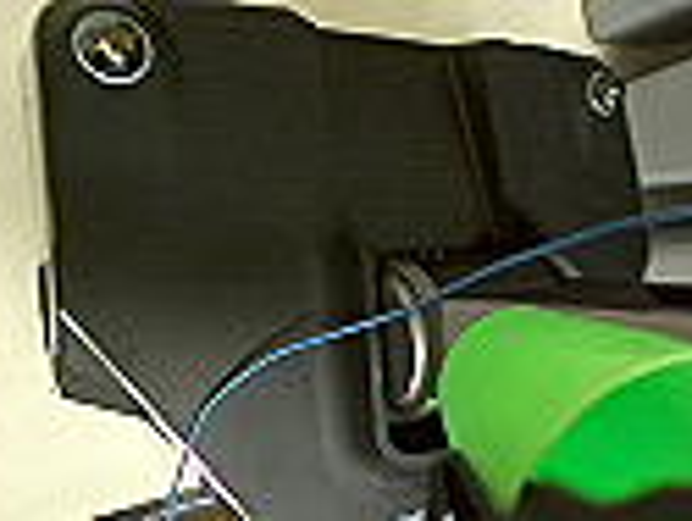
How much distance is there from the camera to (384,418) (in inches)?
15.87

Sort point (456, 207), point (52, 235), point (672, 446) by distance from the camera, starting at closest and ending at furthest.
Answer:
point (672, 446)
point (52, 235)
point (456, 207)

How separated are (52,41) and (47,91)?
37mm

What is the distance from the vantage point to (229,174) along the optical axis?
42.0 cm

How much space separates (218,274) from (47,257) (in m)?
0.12

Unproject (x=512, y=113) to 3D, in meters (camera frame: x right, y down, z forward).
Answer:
(0.185, -0.164, 0.549)

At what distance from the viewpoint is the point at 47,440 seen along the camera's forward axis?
625mm

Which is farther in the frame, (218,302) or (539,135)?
(539,135)

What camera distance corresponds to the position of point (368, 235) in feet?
1.58

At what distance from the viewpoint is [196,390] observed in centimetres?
38.8

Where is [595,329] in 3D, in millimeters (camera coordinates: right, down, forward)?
(72, 20, 140)

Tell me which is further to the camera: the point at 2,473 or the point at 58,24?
the point at 2,473

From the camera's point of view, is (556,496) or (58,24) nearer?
(556,496)

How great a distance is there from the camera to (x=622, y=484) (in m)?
0.15

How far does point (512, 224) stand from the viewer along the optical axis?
53.0 cm

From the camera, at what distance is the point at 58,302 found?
368mm

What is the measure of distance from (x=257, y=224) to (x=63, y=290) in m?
0.14

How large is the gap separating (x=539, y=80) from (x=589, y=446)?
0.52 metres

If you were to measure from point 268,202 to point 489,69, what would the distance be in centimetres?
30.2

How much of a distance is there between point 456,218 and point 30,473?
0.58 m

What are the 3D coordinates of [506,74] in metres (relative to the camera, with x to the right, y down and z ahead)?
(0.181, -0.209, 0.555)

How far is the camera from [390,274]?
1.282ft

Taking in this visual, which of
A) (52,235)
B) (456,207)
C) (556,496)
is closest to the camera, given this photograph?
(556,496)
